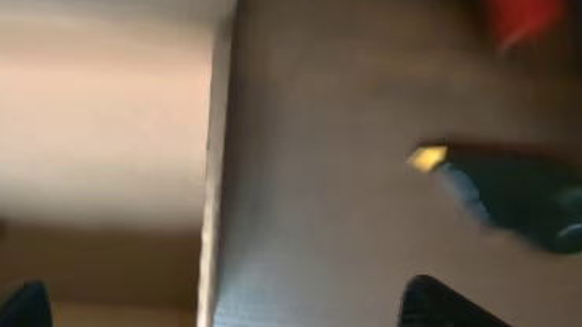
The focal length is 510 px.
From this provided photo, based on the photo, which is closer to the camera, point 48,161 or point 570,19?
point 48,161

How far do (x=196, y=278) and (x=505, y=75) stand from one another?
204mm

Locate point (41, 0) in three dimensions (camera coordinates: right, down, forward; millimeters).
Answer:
(-95, -62, 182)

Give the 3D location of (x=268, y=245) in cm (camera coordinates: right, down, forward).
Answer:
(-1.4, 4.5, 28.7)

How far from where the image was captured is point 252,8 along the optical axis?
0.281 metres

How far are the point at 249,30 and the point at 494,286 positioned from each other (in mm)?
195

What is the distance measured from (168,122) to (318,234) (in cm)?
10.3

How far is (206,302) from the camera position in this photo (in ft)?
0.609

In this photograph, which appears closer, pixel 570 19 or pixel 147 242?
pixel 147 242

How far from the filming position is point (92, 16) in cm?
18.0

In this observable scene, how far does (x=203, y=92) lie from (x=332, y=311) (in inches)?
5.52

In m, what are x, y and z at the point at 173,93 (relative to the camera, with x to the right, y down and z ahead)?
(-0.066, -0.039, 0.278)

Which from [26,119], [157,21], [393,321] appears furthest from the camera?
[393,321]

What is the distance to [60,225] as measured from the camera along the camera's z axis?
274 millimetres

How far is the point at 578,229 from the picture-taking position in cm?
28.7

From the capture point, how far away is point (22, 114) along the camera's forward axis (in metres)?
0.269

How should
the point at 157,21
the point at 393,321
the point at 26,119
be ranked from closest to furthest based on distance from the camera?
the point at 157,21 → the point at 26,119 → the point at 393,321

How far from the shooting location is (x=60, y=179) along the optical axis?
0.273 m

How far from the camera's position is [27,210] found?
0.271 meters

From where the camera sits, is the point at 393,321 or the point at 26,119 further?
the point at 393,321

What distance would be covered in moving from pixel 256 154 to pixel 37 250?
134 mm

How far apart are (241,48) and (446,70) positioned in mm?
115

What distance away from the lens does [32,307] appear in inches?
3.29
